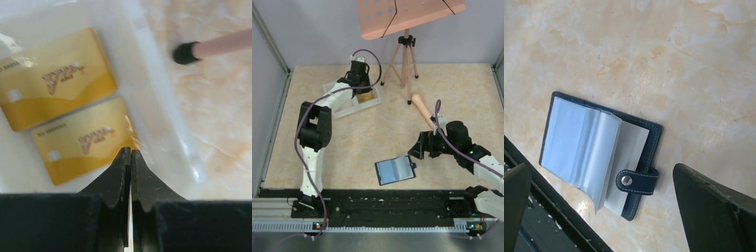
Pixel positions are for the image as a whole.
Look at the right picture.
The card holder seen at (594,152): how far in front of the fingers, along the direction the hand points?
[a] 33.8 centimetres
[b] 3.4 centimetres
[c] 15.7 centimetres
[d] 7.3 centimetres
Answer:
d
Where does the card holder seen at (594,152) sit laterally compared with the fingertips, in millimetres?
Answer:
Left: 10 millimetres.
